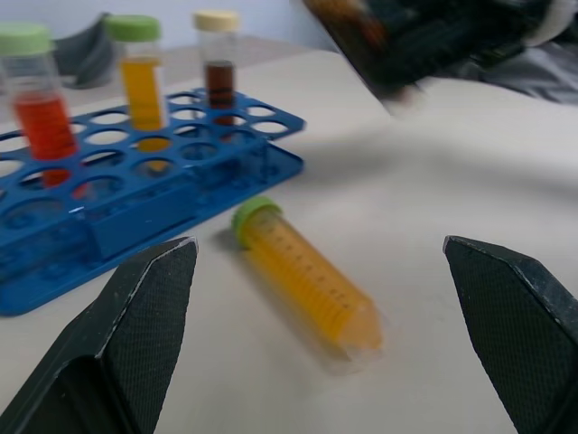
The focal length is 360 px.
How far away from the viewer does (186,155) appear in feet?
0.835

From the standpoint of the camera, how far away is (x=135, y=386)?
64 millimetres

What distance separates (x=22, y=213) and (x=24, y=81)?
0.080m

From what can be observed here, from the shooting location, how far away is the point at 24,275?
19.7 centimetres

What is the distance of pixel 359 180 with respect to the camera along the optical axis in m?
0.309

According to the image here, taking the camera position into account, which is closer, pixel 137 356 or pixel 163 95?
pixel 137 356

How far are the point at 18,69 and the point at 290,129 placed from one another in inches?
7.12

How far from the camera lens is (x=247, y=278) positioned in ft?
0.700

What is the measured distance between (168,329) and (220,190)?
0.213 meters

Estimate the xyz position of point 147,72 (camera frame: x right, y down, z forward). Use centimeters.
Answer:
(-10.1, -10.5, 25.6)

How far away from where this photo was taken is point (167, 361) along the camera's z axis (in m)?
0.078

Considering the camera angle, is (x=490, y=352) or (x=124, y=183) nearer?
(x=490, y=352)

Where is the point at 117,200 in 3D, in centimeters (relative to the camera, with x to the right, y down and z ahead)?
(-9.8, -1.0, 20.4)

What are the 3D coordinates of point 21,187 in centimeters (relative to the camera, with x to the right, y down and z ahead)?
(-15.9, -1.8, 21.0)

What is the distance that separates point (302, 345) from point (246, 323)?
1.25 inches

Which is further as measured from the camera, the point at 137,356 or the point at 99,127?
the point at 99,127

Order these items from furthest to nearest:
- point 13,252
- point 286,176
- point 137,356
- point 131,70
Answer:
1. point 286,176
2. point 131,70
3. point 13,252
4. point 137,356

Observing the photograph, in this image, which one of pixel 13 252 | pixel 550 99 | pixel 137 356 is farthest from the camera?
pixel 550 99

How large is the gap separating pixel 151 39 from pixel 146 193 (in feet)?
0.369

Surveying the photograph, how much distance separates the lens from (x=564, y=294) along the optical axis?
0.066 metres

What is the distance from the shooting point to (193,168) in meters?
0.239

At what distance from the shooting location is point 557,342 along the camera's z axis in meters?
0.061

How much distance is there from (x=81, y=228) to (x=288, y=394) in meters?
0.143
